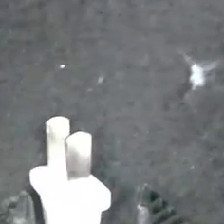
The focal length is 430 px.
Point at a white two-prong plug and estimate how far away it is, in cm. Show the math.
Position in the image: (72, 214)
Edges: (43, 217), (111, 198)
Span in the image = sqrt((111 - 43)^2 + (217 - 198)^2) = 71 px
True span: about 2.0 cm
Depth = focal length * true span / span in the image = 430 * 2.0 / 71 = 12.1 cm
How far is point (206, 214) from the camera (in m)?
0.13
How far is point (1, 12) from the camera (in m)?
0.10
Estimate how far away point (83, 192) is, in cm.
11.4
